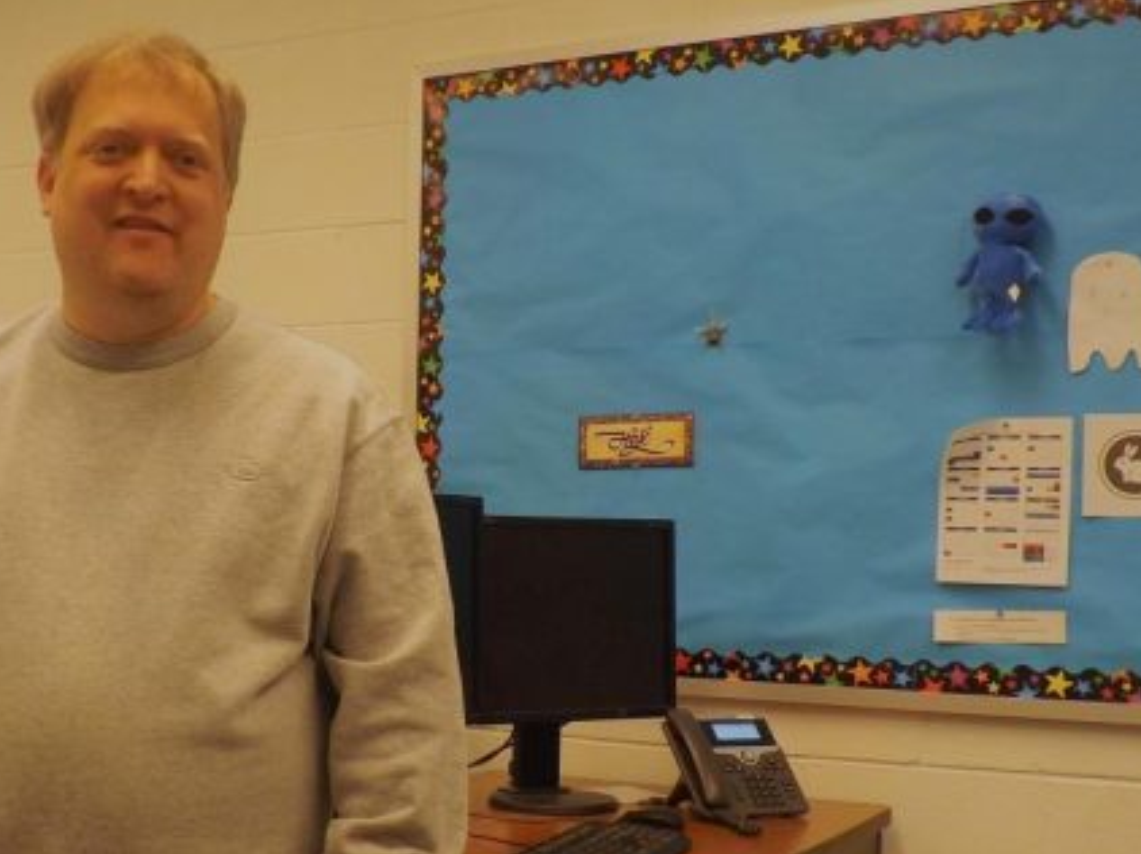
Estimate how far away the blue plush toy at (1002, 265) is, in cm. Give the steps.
Opposite edges: (1021, 196), (988, 334)
Real size parallel to the image plane: about 23.0 cm
Size in the image = sqrt((1021 - 988)^2 + (334 - 196)^2) = 142 px
Focal length: about 1730 px
Depth = focal length * real size / size in the image = 1730 * 23.0 / 142 = 280.2 cm
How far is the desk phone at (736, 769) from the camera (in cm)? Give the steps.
Opposite edges: (667, 714), (806, 812)
Real size parallel to the image plane: about 26.9 cm
Size in the image = sqrt((806 - 667)^2 + (812 - 714)^2) = 170 px
Depth = focal length * real size / size in the image = 1730 * 26.9 / 170 = 273.7 cm
